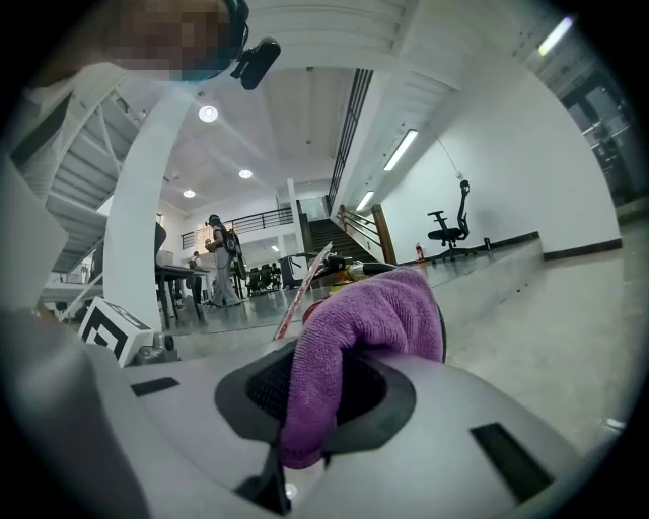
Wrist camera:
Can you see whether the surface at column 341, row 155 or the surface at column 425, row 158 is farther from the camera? The surface at column 341, row 155.
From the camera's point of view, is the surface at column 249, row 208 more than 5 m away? Yes.
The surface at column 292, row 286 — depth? Approximately 4.45 m.
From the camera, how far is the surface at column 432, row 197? Approximately 2.53 m.
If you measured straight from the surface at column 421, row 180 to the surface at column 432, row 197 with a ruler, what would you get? Approximately 0.45 m.
